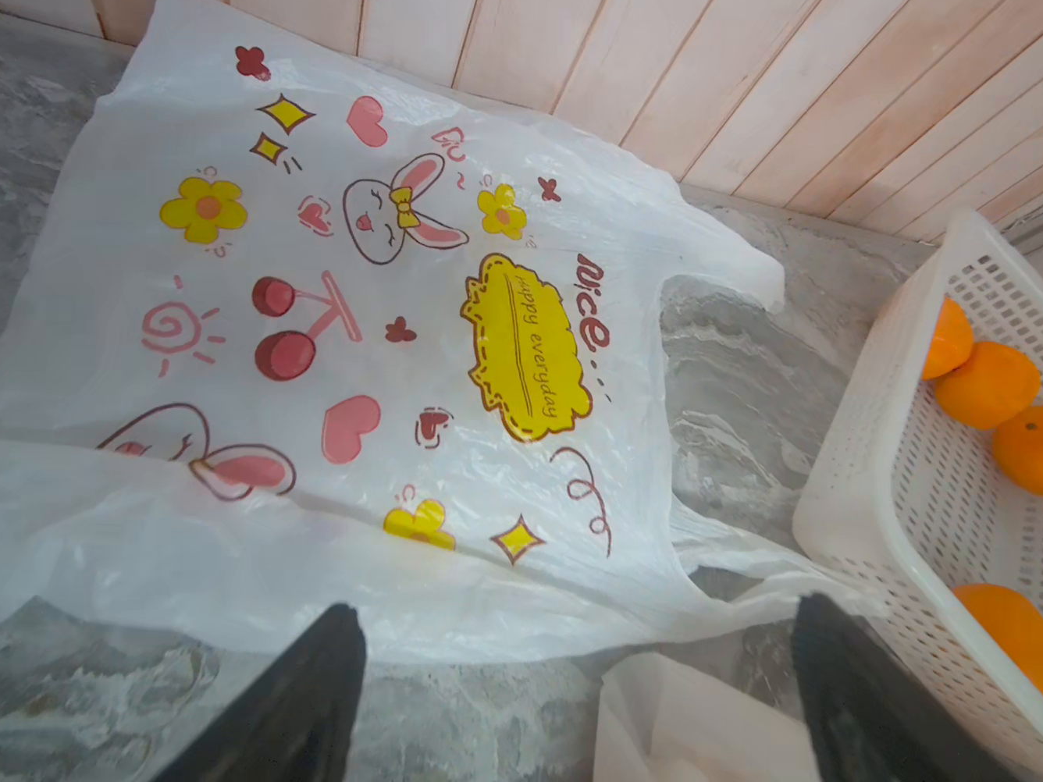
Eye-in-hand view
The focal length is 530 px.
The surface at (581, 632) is 1.6 centimetres above the counter.
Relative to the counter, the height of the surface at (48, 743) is 0.0 centimetres.
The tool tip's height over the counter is 18.6 centimetres.
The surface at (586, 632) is 1.6 centimetres above the counter.
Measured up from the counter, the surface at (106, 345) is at 2.3 centimetres.
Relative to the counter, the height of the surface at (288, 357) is 2.4 centimetres.
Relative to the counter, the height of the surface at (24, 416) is 2.6 centimetres.
